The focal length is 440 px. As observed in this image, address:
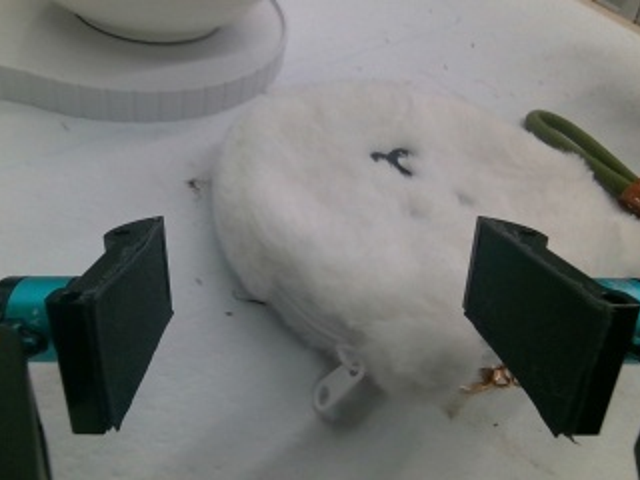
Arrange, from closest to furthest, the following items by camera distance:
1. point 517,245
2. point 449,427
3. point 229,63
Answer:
1. point 517,245
2. point 449,427
3. point 229,63

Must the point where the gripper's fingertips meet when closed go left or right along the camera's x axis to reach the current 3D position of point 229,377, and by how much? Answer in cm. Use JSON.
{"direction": "left", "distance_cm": 2.6}

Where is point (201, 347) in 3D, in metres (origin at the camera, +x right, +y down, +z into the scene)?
(-0.036, 0.032, 0.129)

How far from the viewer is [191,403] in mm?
118

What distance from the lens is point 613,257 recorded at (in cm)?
17.2

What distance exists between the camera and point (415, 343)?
12.1 centimetres

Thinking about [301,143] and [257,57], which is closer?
[301,143]

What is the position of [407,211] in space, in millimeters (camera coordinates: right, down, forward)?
(29, -10, 151)

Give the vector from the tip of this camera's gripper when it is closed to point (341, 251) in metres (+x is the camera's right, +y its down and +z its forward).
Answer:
(0.007, -0.004, 0.018)

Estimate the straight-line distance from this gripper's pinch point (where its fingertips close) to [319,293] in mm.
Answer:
13

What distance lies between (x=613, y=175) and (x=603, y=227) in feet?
0.30

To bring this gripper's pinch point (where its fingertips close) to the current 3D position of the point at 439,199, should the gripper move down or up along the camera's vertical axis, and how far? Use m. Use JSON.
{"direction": "up", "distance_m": 0.023}

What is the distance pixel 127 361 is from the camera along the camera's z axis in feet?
0.24

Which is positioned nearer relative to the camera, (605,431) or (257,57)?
(605,431)

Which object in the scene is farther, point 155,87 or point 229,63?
point 229,63

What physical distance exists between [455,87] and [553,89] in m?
0.09

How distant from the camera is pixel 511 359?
9.0 cm

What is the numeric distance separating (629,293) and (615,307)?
1.4cm

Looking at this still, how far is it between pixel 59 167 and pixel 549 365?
163 millimetres

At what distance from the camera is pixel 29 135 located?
15.8cm

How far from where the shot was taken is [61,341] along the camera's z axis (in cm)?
6.3

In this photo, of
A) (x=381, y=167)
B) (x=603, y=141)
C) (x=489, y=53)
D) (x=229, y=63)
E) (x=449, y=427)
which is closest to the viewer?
(x=449, y=427)

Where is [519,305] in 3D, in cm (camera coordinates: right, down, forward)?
(3.8, 1.3, 8.8)

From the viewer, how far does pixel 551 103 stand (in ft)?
0.99

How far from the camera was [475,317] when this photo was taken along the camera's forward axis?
10.1cm

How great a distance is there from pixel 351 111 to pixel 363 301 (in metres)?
0.09

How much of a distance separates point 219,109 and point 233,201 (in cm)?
7.5
